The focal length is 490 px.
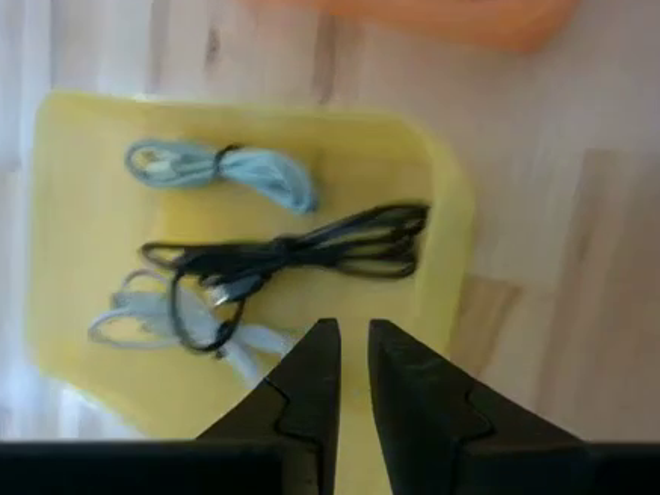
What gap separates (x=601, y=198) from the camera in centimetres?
16.1

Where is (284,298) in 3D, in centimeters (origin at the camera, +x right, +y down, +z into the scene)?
(-2.1, 2.3, 22.4)

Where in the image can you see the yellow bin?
(88,237)

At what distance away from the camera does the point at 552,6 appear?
165mm

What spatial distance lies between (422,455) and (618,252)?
12.4 centimetres

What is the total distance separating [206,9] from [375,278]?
16.0 centimetres

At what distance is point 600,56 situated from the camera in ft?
0.523

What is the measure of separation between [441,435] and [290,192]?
0.479 ft

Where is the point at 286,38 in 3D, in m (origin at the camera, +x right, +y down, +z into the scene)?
(-0.020, -0.093, 0.219)

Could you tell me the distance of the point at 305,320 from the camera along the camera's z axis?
8.66 inches

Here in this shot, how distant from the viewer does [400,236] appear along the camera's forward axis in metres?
0.182

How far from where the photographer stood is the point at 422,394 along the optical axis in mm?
71

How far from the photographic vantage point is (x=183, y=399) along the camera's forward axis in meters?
0.234

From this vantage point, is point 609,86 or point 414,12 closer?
point 609,86

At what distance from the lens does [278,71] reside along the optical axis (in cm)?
22.2

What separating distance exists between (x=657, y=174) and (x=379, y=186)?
9.2 cm

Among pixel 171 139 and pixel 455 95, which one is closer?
pixel 455 95
